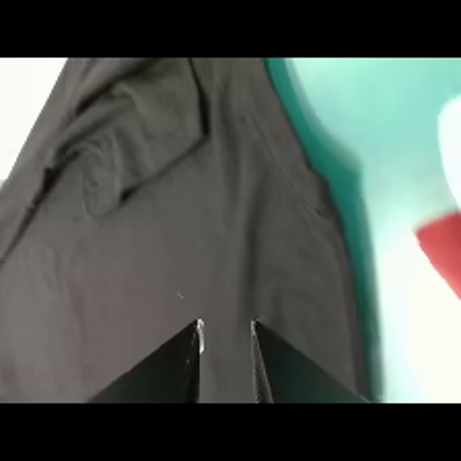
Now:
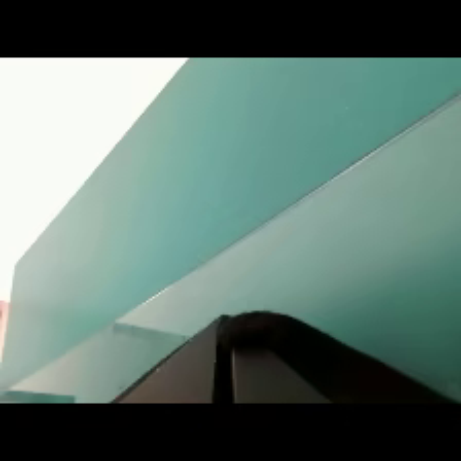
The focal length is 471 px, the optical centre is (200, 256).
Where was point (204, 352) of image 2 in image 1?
on the gripper
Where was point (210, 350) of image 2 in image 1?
on the gripper
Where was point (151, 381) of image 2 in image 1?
on the gripper
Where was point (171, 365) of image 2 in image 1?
on the gripper
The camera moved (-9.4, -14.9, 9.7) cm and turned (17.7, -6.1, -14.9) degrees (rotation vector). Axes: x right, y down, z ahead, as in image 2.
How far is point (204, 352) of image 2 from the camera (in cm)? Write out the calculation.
Same point in image 1: it moves with the camera, so can't triangulate
Estimated depth ~ 16.1 cm
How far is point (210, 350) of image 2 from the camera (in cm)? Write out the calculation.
Same point in image 1: it moves with the camera, so can't triangulate
Estimated depth ~ 16.3 cm
